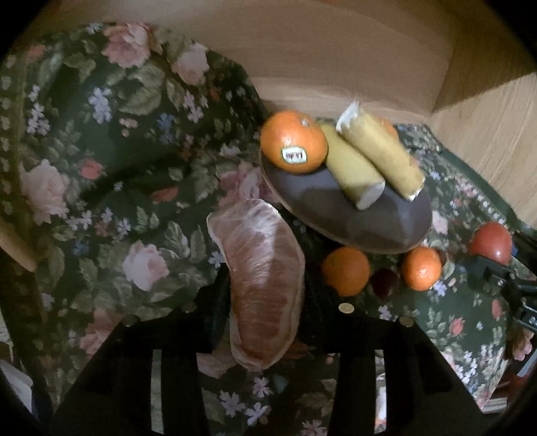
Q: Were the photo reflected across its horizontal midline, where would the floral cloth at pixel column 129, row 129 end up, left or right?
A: left
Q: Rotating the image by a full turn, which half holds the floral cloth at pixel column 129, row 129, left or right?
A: left
